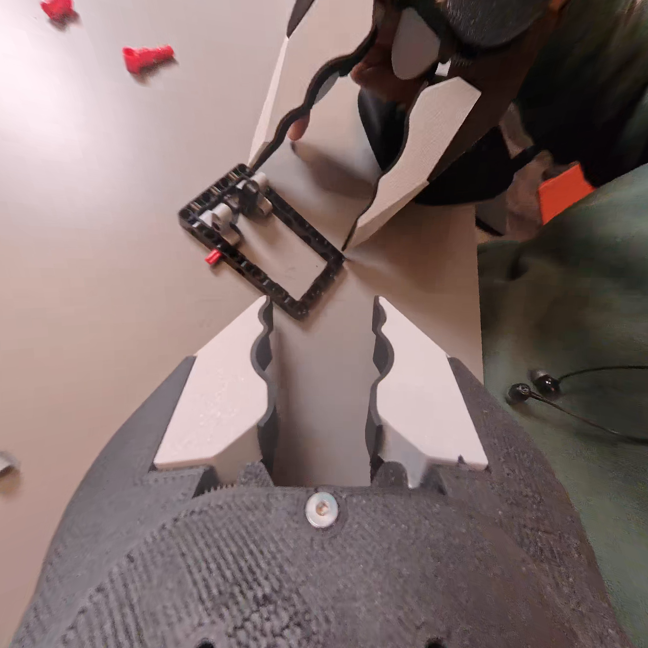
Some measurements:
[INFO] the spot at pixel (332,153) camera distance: 211 millimeters
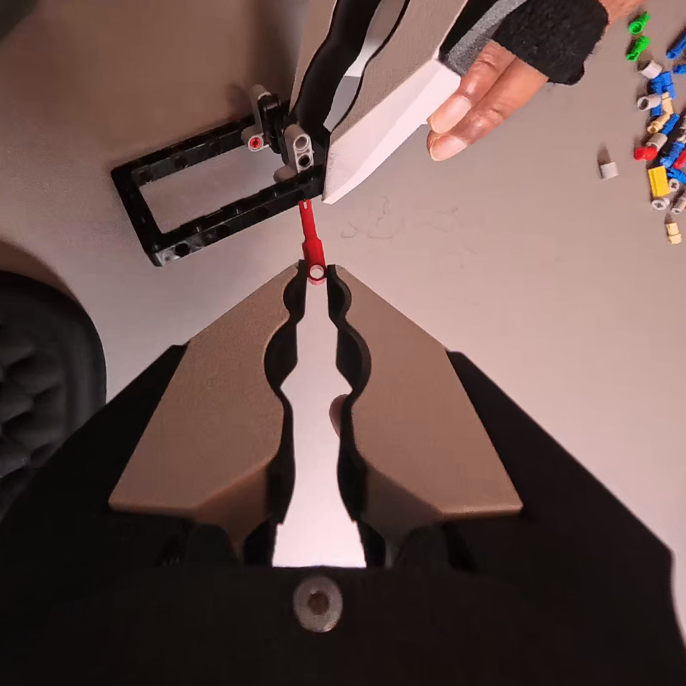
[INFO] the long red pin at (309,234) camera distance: 151 millimeters
